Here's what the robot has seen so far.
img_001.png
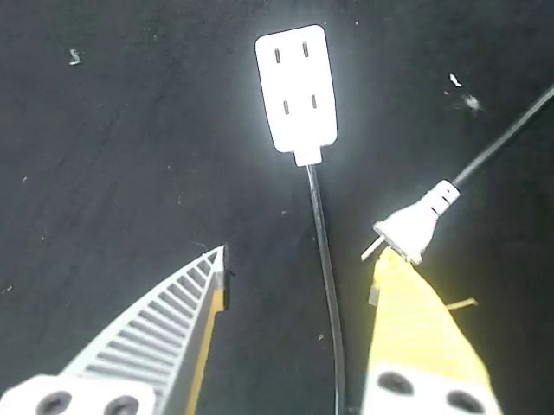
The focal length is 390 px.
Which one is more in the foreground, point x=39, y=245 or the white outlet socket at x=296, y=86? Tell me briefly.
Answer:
That's the white outlet socket at x=296, y=86.
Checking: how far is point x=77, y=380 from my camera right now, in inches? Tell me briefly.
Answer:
2.8 inches, roughly.
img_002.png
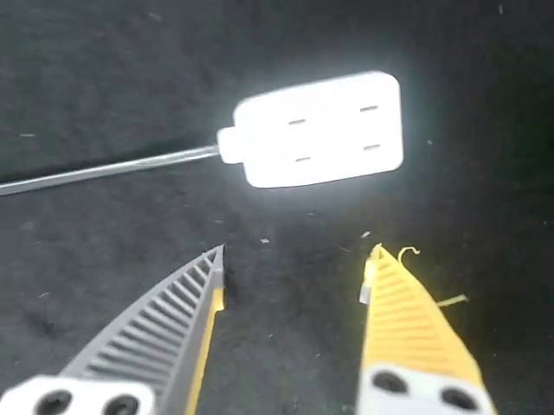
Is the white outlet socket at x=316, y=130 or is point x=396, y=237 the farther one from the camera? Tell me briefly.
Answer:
I think point x=396, y=237.
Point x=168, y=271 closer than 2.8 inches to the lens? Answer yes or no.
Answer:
no
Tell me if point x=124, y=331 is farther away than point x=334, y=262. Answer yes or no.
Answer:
no
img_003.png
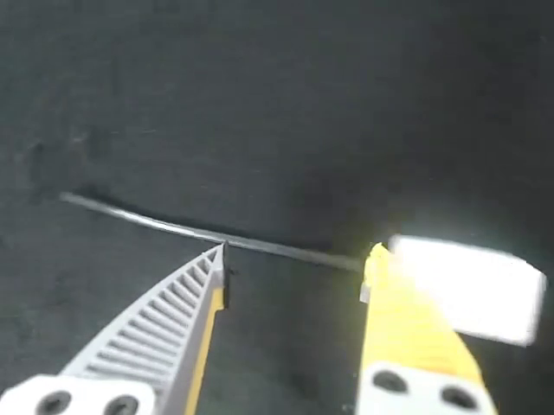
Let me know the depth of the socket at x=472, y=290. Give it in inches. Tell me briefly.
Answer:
I'd say 6.4 inches.
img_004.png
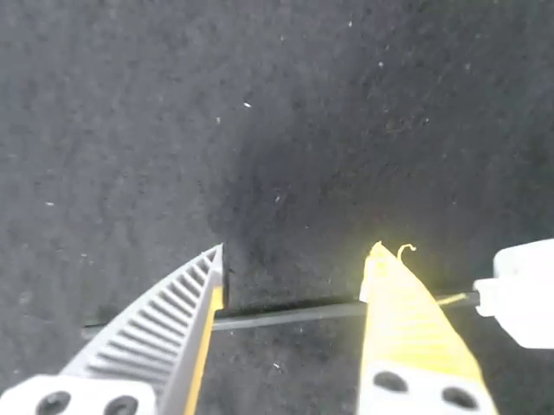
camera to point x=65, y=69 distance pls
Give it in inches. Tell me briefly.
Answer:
Roughly 4.9 inches from the viewpoint.
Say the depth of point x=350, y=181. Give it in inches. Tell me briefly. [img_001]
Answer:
Depth: 6.9 inches.
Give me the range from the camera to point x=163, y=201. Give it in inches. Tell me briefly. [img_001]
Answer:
Depth: 7.5 inches.
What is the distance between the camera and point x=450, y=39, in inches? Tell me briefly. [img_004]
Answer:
Estimated at 4.7 inches.
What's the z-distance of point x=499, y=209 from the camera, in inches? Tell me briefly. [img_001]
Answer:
The depth is 6.6 inches.
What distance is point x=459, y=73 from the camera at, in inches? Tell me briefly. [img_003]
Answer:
Close to 6.4 inches.
